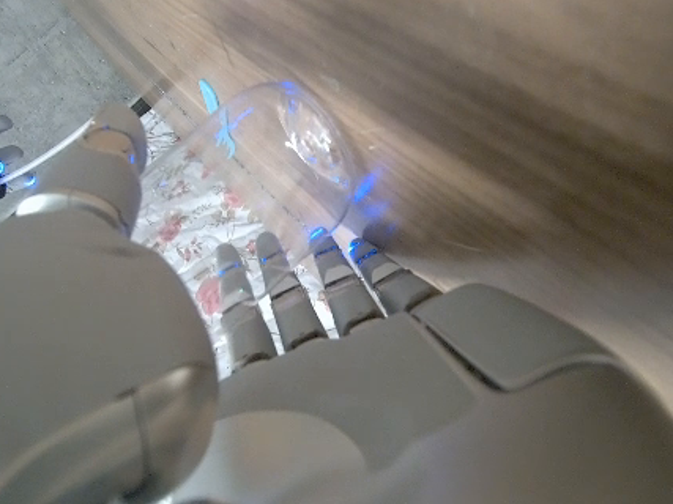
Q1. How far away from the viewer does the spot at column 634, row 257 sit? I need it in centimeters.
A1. 7.5 cm

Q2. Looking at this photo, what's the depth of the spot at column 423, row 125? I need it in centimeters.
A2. 9.3 cm

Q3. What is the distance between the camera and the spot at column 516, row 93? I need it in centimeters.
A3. 6.7 cm

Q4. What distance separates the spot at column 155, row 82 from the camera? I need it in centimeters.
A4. 42.5 cm

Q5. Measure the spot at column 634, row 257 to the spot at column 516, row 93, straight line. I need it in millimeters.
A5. 38 mm

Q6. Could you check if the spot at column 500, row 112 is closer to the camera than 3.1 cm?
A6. No

